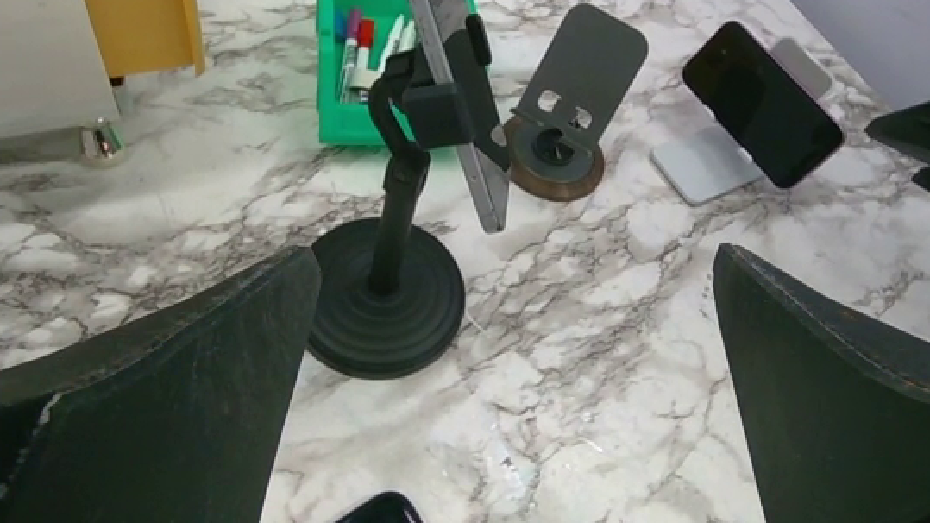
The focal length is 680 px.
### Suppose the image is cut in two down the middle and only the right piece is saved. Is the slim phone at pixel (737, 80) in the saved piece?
Yes

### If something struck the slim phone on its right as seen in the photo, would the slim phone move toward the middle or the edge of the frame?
The middle

